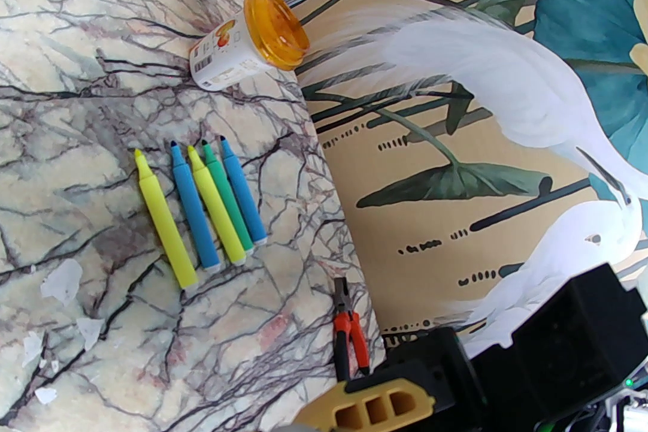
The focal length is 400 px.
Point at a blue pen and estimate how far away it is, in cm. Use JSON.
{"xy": [189, 196], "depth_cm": 33.7}
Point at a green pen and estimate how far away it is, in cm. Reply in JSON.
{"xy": [216, 168], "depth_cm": 37.6}
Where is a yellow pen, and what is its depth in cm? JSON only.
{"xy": [150, 186], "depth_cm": 29.9}
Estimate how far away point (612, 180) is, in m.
0.516
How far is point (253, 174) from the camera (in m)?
0.456
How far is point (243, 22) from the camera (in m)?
0.344
